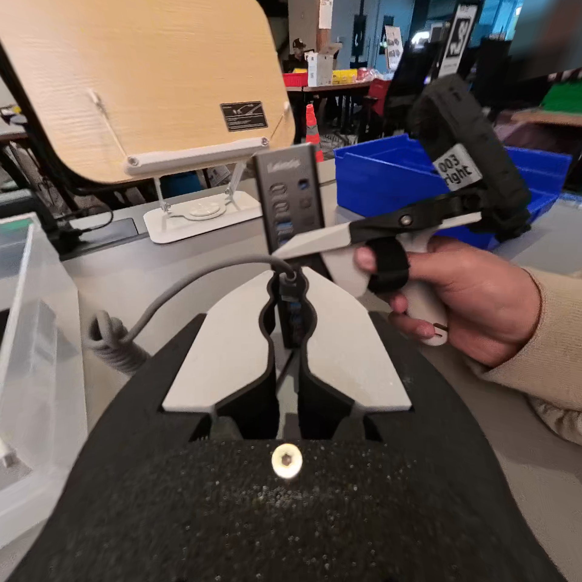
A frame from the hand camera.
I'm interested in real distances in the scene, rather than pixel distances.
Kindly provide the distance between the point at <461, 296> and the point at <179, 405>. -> Around 177mm.
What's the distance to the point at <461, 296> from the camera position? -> It's roughly 164mm from the lens.
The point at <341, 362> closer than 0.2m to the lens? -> Yes
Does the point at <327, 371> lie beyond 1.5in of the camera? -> Yes
